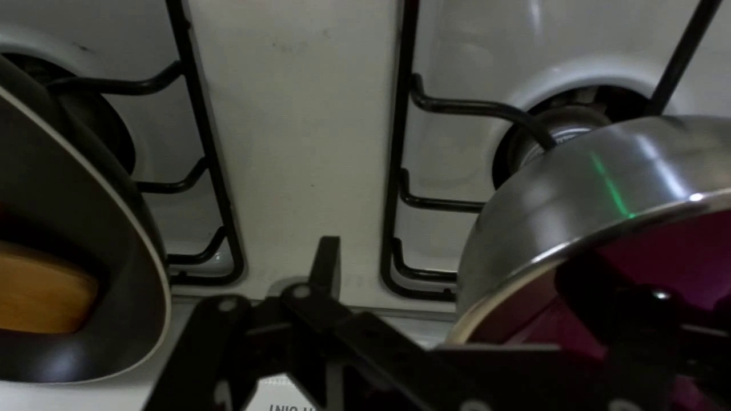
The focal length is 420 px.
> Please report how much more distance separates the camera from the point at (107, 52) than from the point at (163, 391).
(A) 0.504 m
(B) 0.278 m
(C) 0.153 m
(C) 0.153 m
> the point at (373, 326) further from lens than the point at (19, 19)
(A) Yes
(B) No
(B) No
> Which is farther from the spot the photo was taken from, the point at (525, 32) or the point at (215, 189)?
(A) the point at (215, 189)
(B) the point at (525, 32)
(A) the point at (215, 189)
